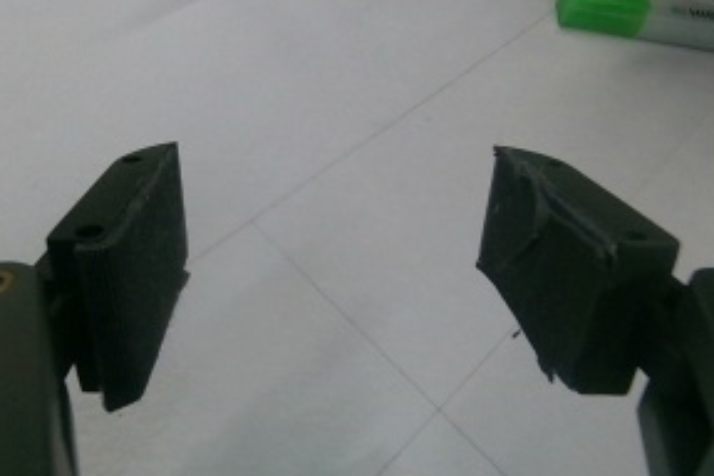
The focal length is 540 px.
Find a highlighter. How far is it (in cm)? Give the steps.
Position in the image: (680, 23)
Edges: (675, 46), (681, 7)
Apparent size = √((681 − 675)² + (46 − 7)²) = 39 px
Physical size ≈ 1.9 cm
Distance = focal length × physical size ÷ apparent size = 540 × 1.9 ÷ 39 = 26.3 cm
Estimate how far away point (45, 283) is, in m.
0.081
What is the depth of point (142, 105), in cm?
22.9
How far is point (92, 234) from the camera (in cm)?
8.3
